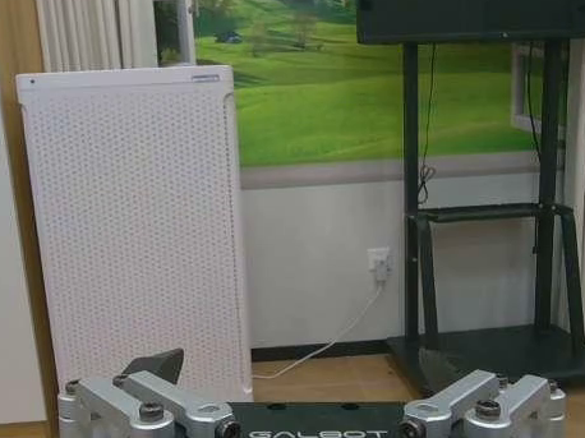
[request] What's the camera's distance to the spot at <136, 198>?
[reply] 1.35 m.
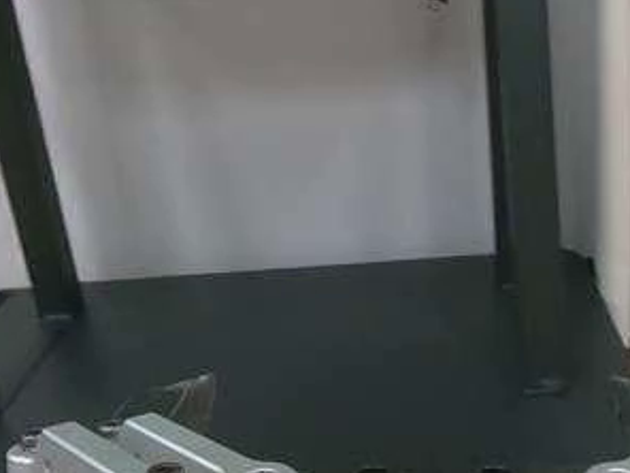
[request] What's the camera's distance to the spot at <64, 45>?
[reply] 1.00 m.
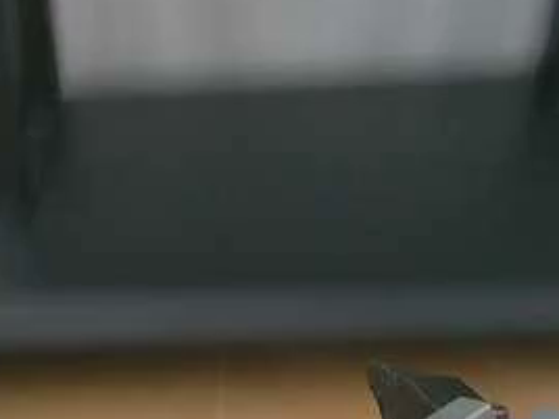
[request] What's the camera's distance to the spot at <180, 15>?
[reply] 0.90 m.
